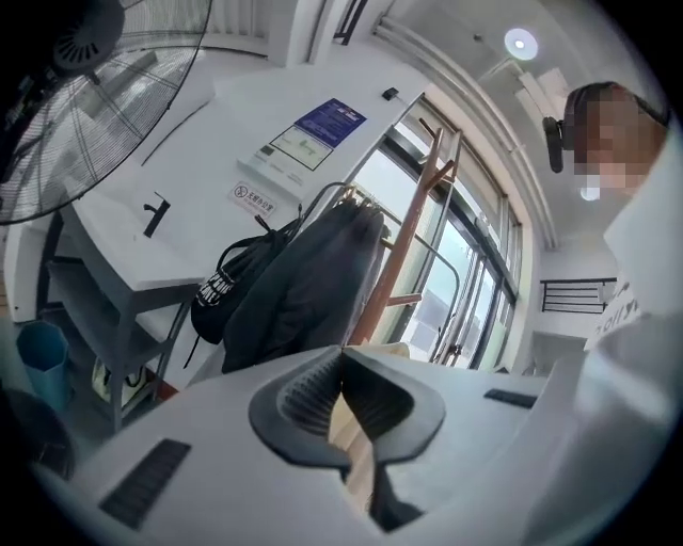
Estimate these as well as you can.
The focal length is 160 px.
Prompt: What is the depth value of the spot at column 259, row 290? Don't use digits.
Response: fourteen inches

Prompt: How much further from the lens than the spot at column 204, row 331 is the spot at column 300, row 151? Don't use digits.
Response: thirteen inches

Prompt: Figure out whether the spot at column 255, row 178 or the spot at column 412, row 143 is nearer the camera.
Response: the spot at column 255, row 178

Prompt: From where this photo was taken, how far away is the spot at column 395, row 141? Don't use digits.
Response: fifty-one inches

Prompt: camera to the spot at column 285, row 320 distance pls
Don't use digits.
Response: fourteen inches

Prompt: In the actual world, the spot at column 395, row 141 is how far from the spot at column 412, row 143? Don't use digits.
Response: nine inches

